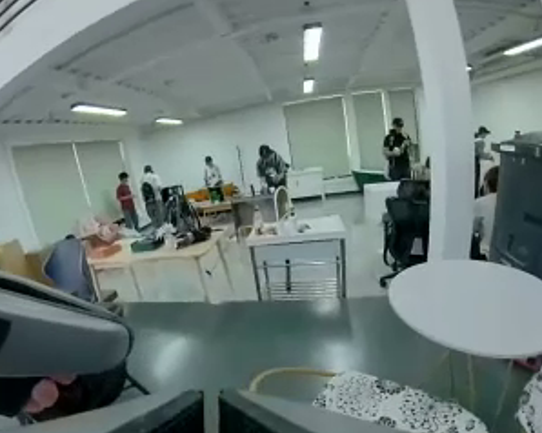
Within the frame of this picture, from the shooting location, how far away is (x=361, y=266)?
3156 mm

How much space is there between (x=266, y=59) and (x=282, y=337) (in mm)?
4027

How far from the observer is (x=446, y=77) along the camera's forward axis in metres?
1.538

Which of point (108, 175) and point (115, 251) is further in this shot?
point (108, 175)

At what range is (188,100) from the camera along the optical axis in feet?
17.470

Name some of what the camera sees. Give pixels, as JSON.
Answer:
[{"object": "round white table", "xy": [477, 306]}]

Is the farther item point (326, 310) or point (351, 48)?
point (351, 48)

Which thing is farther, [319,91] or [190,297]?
[319,91]

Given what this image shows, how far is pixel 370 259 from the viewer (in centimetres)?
330.7

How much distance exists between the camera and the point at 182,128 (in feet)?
19.332

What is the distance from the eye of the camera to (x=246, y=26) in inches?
113.58

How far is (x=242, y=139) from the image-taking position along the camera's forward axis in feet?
19.700

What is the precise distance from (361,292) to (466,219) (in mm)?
1211

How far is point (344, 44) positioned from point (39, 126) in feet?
17.769

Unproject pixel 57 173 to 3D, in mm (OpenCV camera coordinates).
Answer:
(-4024, -958, 4323)

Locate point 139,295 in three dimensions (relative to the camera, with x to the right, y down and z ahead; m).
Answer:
(-1.554, 0.928, 2.921)

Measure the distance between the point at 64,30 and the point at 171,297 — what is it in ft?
9.208

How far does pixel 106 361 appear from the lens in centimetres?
10.8
